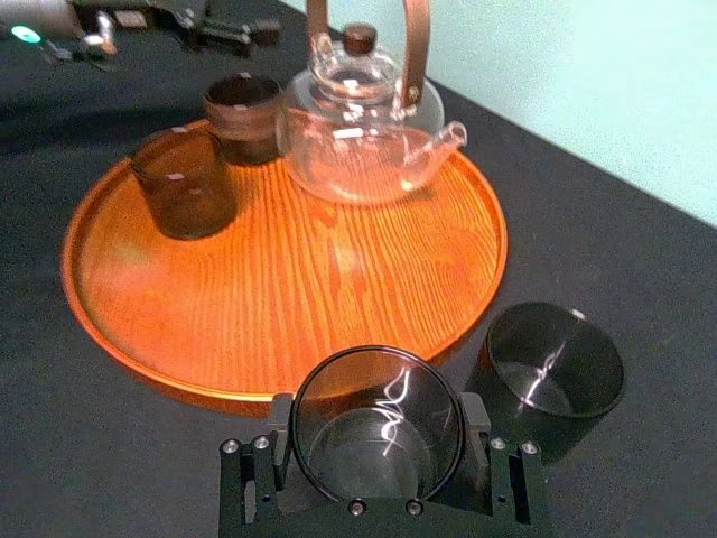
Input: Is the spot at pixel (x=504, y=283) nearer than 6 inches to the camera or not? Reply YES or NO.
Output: NO
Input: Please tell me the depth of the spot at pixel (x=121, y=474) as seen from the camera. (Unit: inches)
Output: 9 inches from the camera.
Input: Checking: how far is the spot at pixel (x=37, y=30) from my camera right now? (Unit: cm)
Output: 32 centimeters.
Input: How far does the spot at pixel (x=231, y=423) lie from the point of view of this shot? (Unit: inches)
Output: 10 inches from the camera.
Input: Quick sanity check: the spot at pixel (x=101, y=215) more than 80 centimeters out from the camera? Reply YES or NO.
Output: NO
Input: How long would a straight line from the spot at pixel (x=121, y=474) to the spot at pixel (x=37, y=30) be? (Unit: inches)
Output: The distance is about 12 inches.
